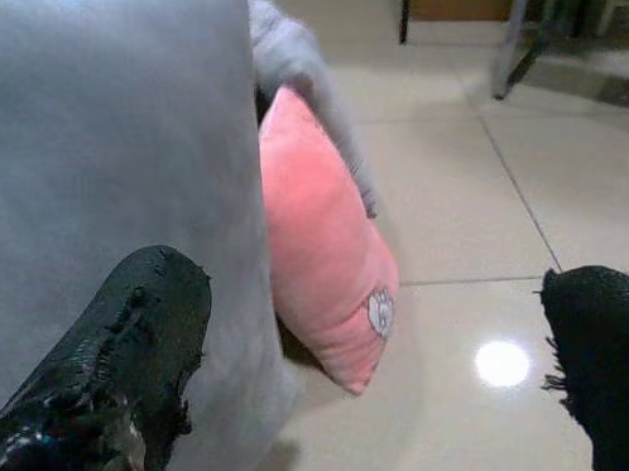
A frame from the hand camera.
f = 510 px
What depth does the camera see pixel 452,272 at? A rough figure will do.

approx. 34 inches

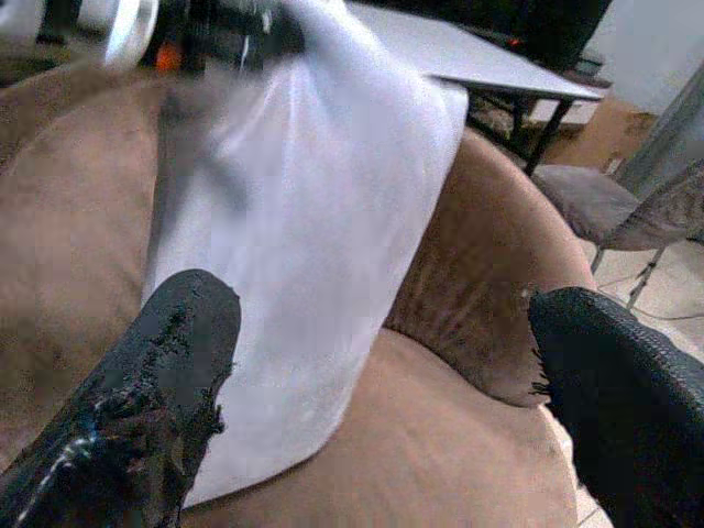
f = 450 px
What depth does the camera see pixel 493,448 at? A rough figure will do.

approx. 24 inches

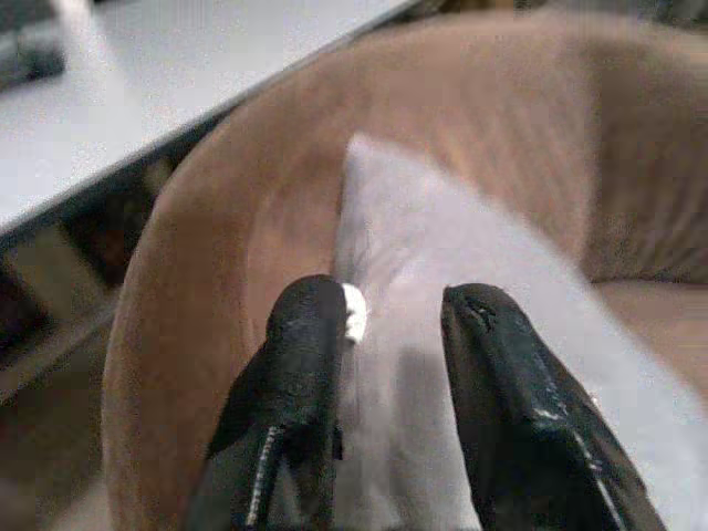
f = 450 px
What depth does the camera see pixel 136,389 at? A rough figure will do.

approx. 11 inches

